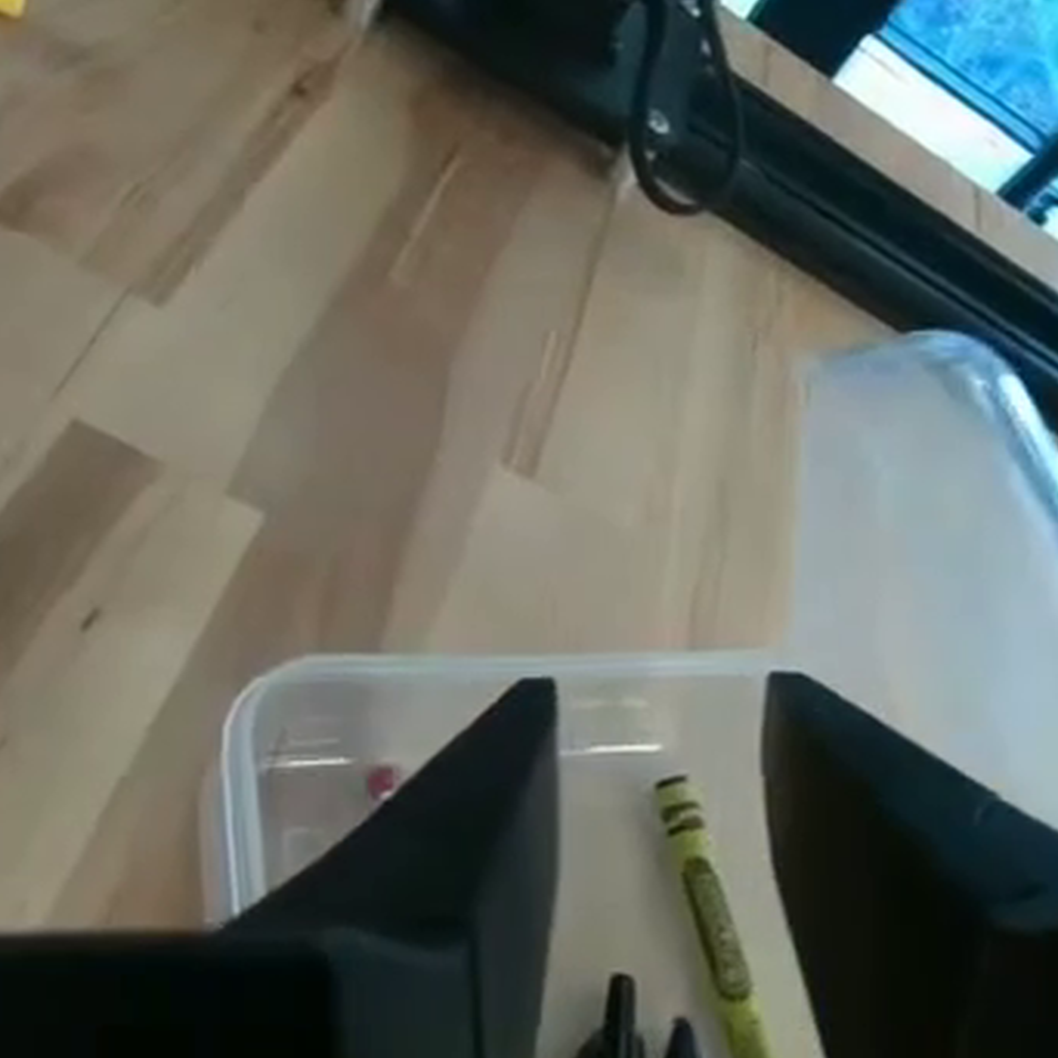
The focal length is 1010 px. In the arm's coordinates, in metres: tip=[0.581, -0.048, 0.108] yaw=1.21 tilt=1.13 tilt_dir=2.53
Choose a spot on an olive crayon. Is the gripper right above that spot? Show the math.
Olive crayon: at (703, 892)
Spot straight below the gripper: (348, 978)
Gap right in the image: about 0.073 m
Gap up in the image: about 0.027 m
Image right, in the arm's axes = (cos(yaw), sin(yaw)) = (cos(1.21), sin(1.21)) = (0.353, 0.936)
Image up, in the arm's axes = (-sin(yaw), cos(yaw)) = (-0.936, 0.353)
Move = gap right * image right + gap up * image up = 0.073 * (0.353, 0.936) + 0.027 * (-0.936, 0.353) = (0.000, 0.078) m
Target = tip + move = (0.581, -0.048) + (0.000, 0.078) = (0.581, 0.030) m
Length of the move = sqrt(0.000^2 + 0.078^2) = 0.078 m
Lined up (within 0.02 m)? 0.078 >= 0.02, so no
